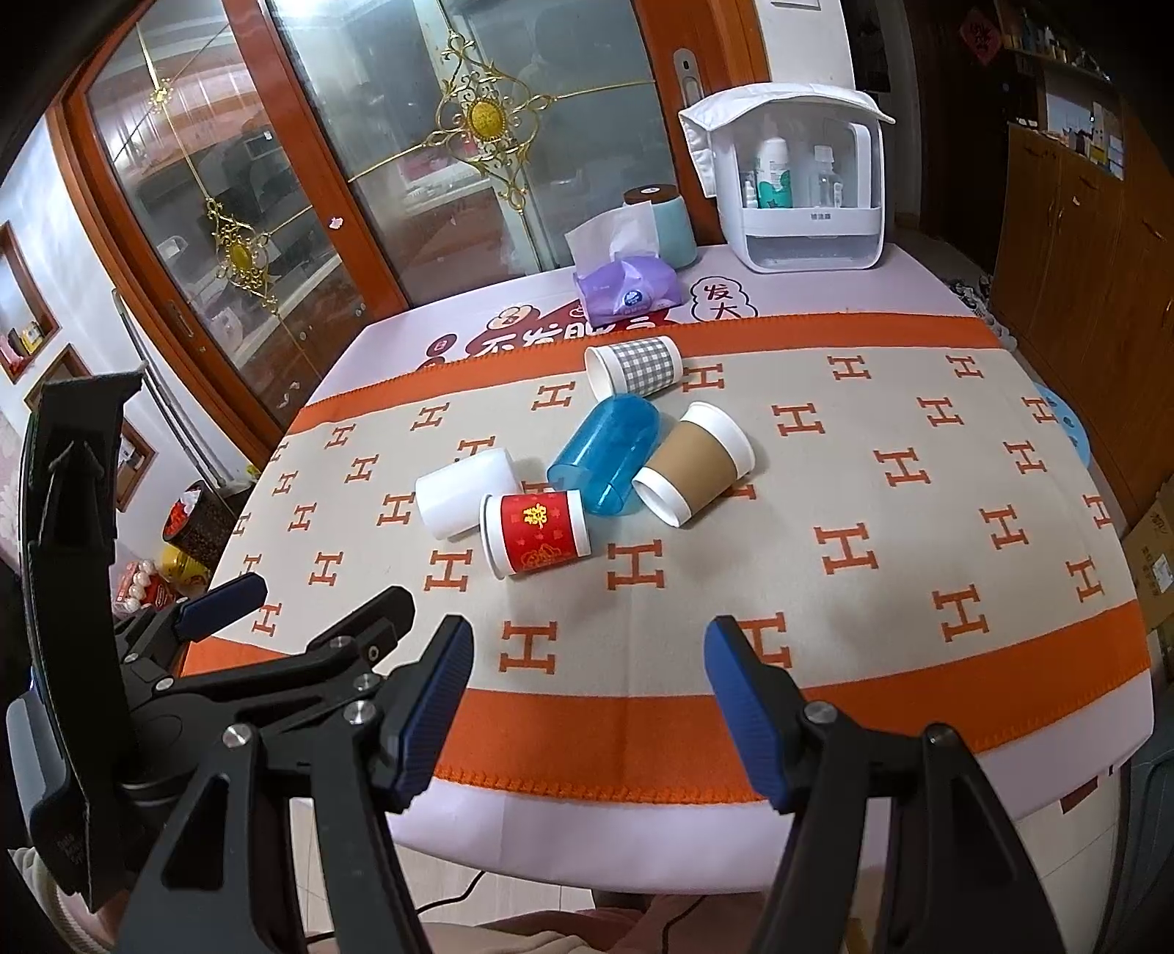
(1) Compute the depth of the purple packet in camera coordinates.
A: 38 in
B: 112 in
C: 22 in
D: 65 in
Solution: C
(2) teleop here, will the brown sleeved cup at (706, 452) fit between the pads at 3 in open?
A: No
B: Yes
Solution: B
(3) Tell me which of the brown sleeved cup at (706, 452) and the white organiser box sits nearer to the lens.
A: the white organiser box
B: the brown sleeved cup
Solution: B
